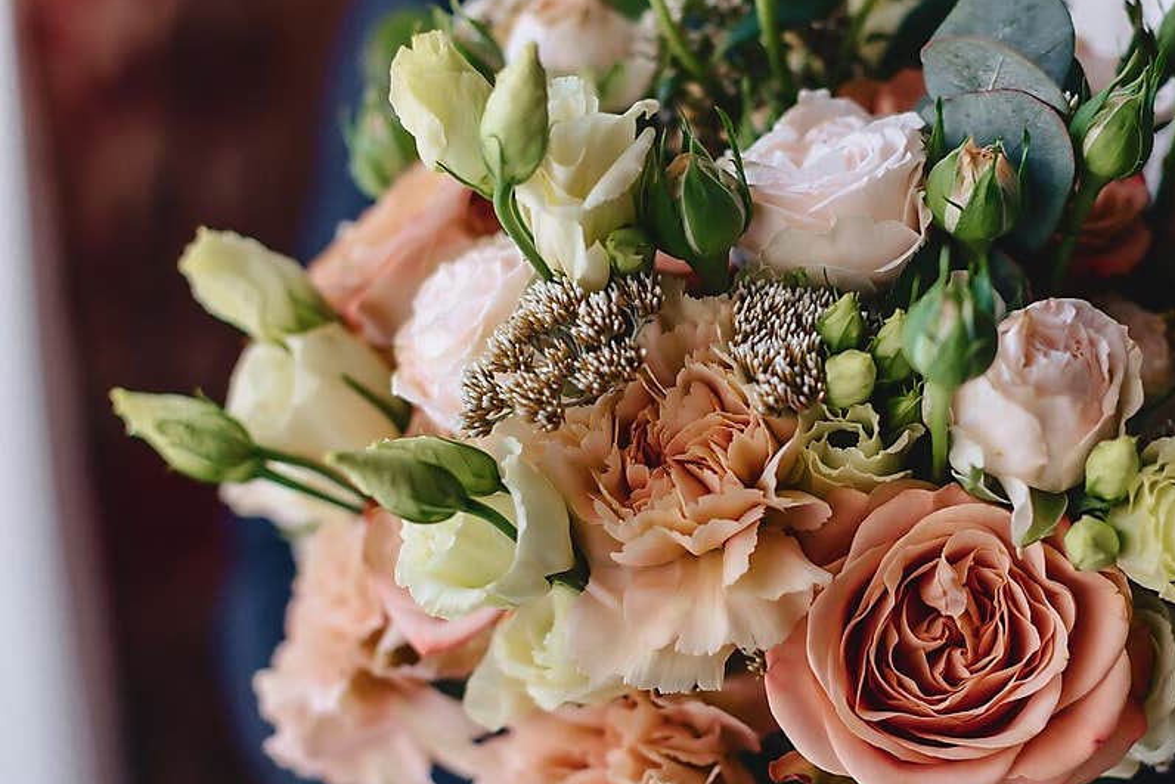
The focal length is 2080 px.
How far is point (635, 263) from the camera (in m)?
0.401
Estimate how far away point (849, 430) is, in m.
0.403
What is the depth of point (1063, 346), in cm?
38.7
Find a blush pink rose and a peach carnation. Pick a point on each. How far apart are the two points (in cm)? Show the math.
Blush pink rose: pixel (957, 663), depth ≈ 40.0 cm
Peach carnation: pixel (684, 511), depth ≈ 39.0 cm
Offset in the image plane ≈ 6.0 cm
Depth offset = 40.0 - 39.0 = 1.0 cm
Straight-line distance = √(offset in the image plane² + depth offset²) = √(6.0² + 1.0²) = 6.1 cm
